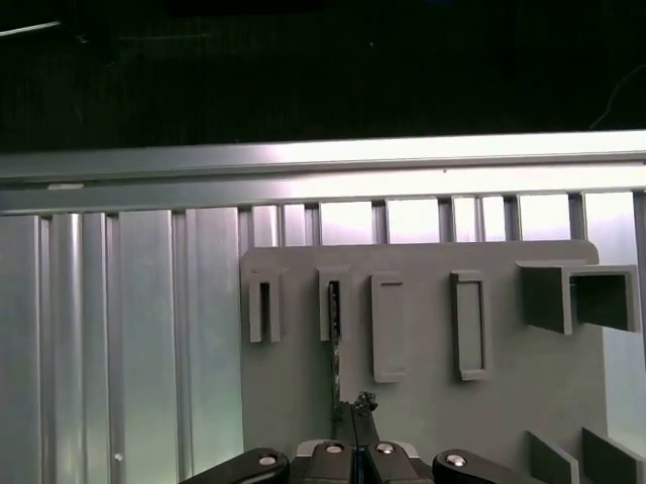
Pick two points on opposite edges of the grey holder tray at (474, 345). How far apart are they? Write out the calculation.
Real size ~ 20.8 cm
Opposite edges: (243, 367), (603, 360)
Size in pixels = sqrt((603 - 243)**2 + (367 - 360)**2) = 360 px
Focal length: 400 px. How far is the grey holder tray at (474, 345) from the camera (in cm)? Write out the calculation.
Distance from the camera = focal length * real size / size in pixels = 400 * 20.8 / 360 = 23.1 cm
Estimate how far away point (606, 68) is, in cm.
105.9
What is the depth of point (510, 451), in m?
0.23
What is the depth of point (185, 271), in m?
0.23
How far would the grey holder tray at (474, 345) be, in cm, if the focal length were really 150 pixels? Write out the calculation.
Distance from the camera = focal length * real size / size in pixels = 150 * 20.8 / 360 = 8.7 cm
